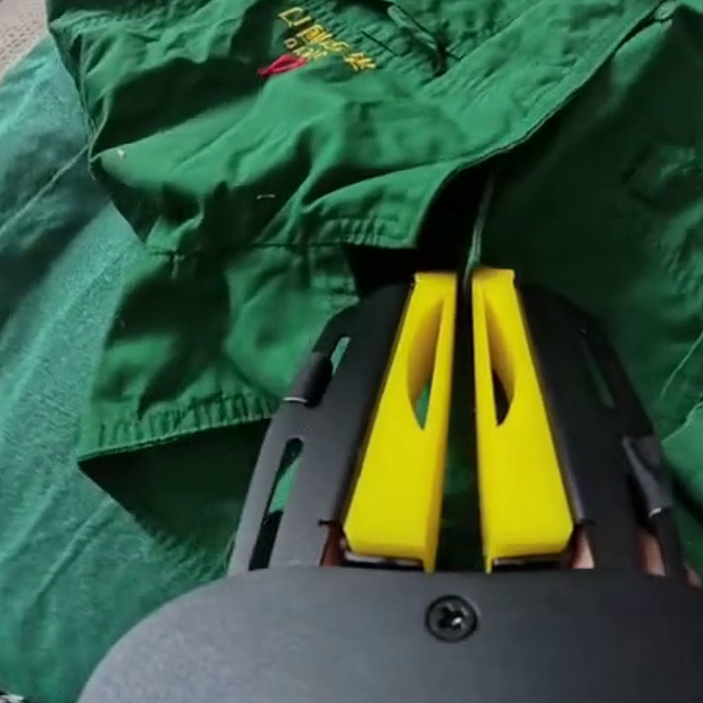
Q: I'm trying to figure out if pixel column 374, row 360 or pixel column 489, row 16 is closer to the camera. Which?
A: Pixel column 374, row 360 is closer.
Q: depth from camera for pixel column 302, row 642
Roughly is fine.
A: Approximately 5 centimeters.
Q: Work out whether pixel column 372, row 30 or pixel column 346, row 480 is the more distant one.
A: Pixel column 372, row 30.
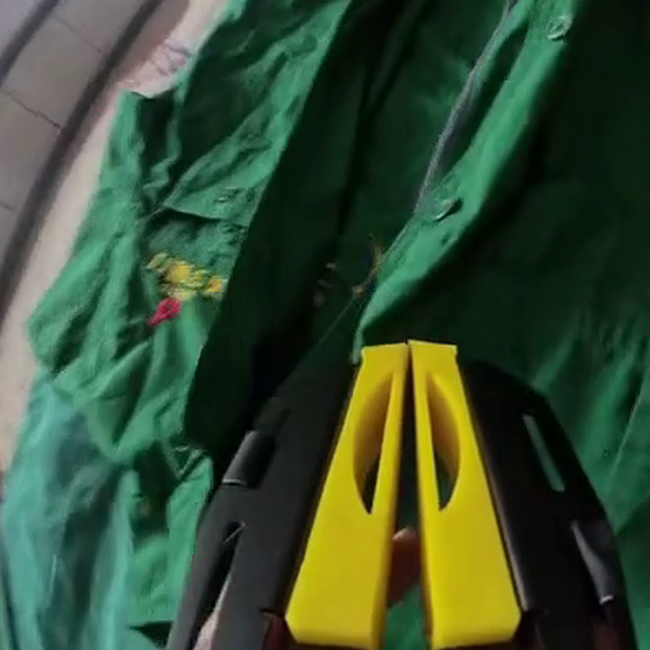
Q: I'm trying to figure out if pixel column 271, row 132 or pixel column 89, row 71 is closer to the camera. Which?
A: Pixel column 271, row 132 is closer.
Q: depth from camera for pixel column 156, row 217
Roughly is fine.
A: Approximately 47 centimeters.
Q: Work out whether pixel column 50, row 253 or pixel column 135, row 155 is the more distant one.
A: Pixel column 50, row 253.
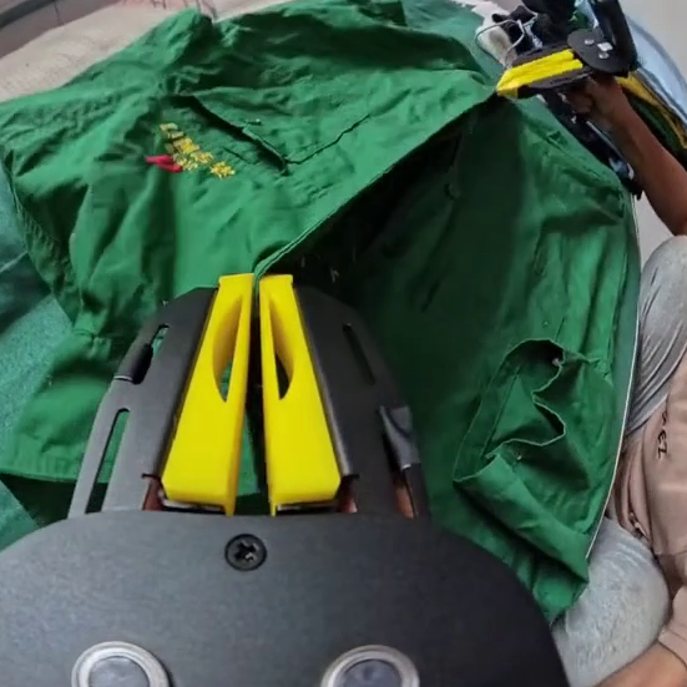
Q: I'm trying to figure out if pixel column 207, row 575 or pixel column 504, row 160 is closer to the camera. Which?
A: Pixel column 207, row 575 is closer.
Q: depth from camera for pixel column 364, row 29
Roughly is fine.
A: Approximately 43 centimeters.
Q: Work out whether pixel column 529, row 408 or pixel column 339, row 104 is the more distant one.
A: Pixel column 339, row 104.
